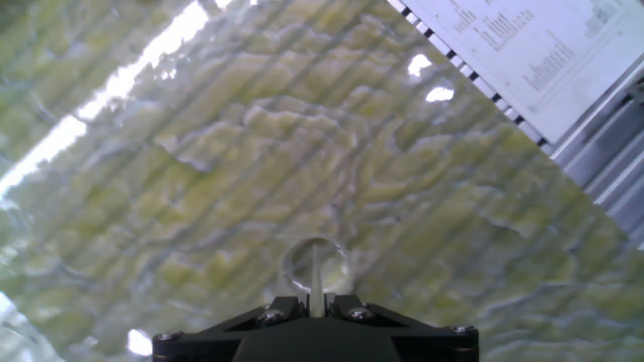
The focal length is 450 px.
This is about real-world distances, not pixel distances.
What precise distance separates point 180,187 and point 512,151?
0.417 meters

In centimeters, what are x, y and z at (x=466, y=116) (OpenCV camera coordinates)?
(17.8, -7.7, 57.2)

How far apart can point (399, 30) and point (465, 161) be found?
7.29 inches

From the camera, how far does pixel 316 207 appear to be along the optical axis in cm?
56.7

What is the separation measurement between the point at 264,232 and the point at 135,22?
314 mm

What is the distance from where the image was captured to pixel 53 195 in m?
0.569

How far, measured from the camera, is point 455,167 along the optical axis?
569 mm

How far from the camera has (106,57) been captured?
1.902 feet

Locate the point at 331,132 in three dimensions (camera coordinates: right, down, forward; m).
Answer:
(0.008, -0.057, 0.572)

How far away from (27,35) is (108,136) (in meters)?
0.169

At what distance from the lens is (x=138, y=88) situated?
22.71 inches

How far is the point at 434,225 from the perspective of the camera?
566 mm

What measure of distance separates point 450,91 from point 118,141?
42.2cm

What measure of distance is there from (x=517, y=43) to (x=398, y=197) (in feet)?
0.806

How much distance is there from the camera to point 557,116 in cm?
57.2

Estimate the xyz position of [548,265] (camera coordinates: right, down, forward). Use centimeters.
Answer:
(27.6, 11.0, 56.3)

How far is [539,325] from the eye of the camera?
1.835 feet

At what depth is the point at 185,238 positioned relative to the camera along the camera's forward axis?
22.27 inches
